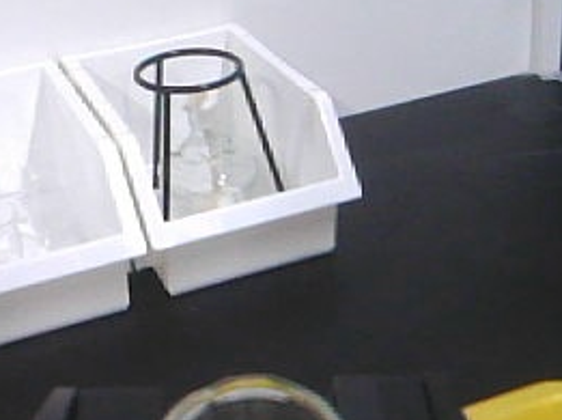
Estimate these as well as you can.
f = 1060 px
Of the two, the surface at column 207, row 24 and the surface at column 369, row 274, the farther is the surface at column 207, row 24.
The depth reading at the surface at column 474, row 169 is 34.9in.
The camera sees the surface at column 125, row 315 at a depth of 28.7in.
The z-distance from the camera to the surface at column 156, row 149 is 30.3in.
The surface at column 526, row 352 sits 26.4in from the camera.
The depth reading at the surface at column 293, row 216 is 29.4in.
